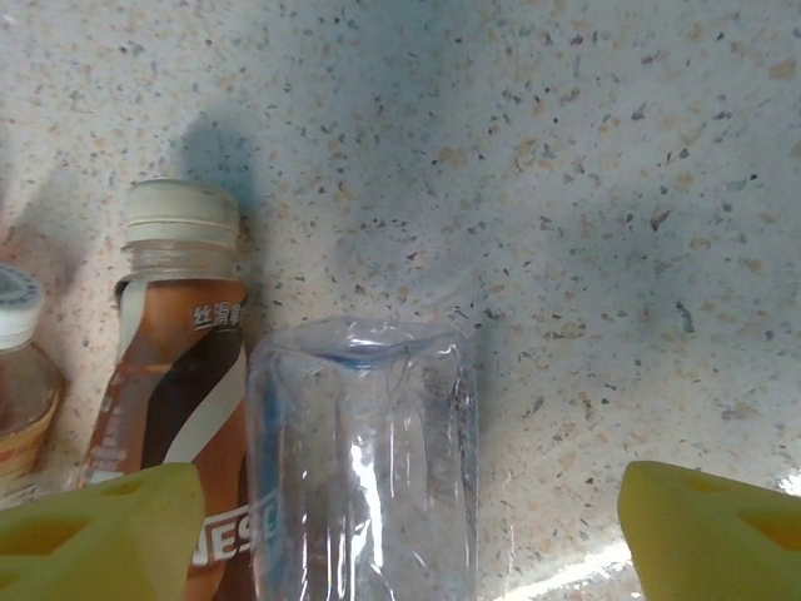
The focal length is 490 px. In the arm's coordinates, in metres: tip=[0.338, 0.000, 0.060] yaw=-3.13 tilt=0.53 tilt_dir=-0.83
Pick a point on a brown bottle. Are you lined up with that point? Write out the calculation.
Brown bottle: pixel (175, 413)
Going straight down, the gripper lands at: (472, 415)
Offset right in the image: about -0.069 m
Offset up in the image: about 0.005 m
Image right, in the arm's axes = (cos(yaw), sin(yaw)) = (cos(-3.13), sin(-3.13)) = (-1.000, -0.012)
Image up, in the arm's axes = (-sin(yaw), cos(yaw)) = (0.012, -1.000)
Move = offset right * image right + offset up * image up = -0.069 * (-1.000, -0.012) + 0.005 * (0.012, -1.000) = (0.069, -0.004) m
New position = tip + move = (0.338, 0.000) + (0.069, -0.004) = (0.407, -0.004) m
Distance to move = sqrt(0.069^2 + (-0.004)^2) = 0.069 m
Lined up (within 0.02 m)? 0.069 >= 0.02, so no
